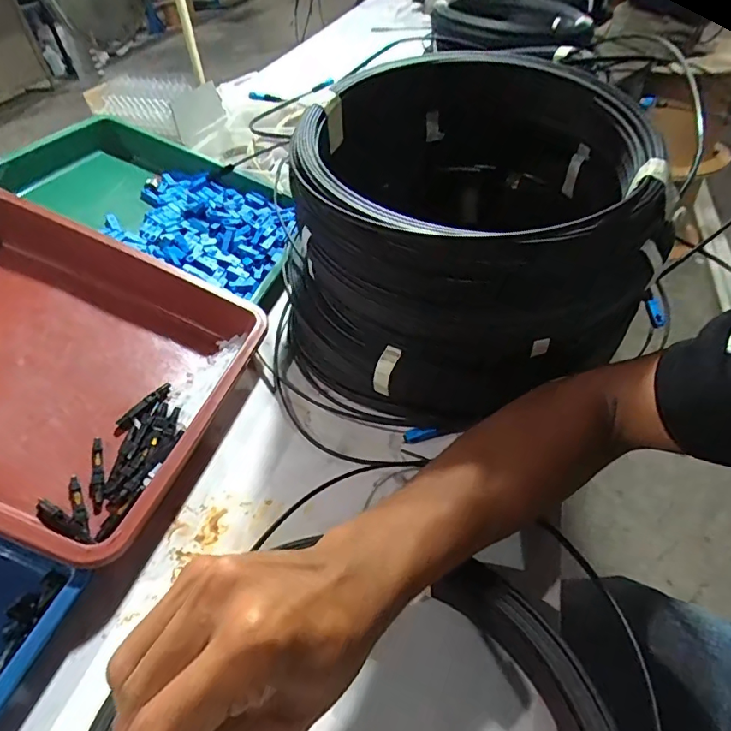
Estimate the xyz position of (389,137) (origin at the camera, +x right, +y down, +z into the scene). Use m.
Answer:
(0.024, -0.233, 0.515)

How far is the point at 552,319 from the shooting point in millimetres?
327

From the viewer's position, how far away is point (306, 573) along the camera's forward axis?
8.42 inches

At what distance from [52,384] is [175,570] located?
20.3cm

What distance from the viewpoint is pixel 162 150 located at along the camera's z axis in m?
0.649

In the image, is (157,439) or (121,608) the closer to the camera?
(121,608)

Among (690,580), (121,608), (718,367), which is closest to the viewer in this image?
(718,367)

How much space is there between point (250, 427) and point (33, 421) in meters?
0.172

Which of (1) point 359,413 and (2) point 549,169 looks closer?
(1) point 359,413

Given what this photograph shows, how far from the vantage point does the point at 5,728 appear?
290mm

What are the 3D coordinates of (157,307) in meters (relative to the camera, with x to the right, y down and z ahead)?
(-0.211, -0.059, 0.511)

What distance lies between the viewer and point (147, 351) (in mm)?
479

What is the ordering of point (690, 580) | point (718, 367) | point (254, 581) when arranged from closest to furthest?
point (254, 581) → point (718, 367) → point (690, 580)

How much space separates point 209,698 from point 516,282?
254mm

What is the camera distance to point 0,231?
1.621ft

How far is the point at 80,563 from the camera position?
31.8 cm

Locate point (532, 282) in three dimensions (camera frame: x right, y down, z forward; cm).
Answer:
(10.2, -5.1, 30.6)

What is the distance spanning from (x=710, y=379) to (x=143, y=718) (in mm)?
299

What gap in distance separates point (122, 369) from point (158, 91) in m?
0.468

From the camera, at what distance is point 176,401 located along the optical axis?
1.456 ft

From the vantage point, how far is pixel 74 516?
371 millimetres

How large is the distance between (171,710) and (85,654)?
20.1cm

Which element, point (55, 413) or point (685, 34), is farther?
point (685, 34)
